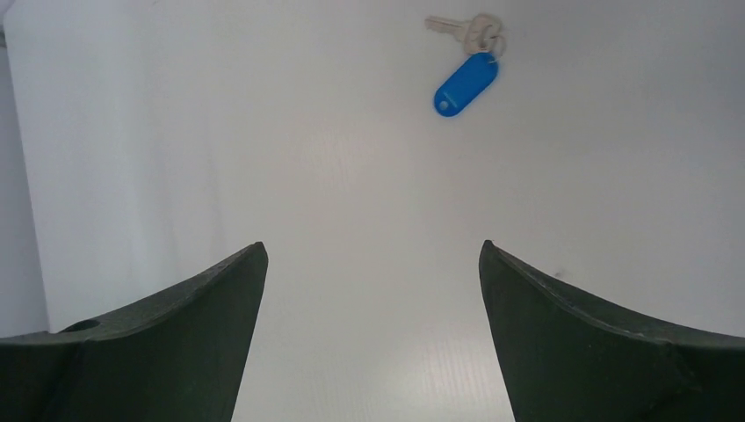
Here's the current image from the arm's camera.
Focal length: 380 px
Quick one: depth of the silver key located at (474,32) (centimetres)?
Approximately 24.6 cm
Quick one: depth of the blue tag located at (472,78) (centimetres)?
Approximately 24.2 cm
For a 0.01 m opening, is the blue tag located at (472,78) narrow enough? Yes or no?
No
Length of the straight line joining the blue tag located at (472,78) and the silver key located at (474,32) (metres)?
Approximately 0.032 m
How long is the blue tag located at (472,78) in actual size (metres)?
Approximately 0.049 m
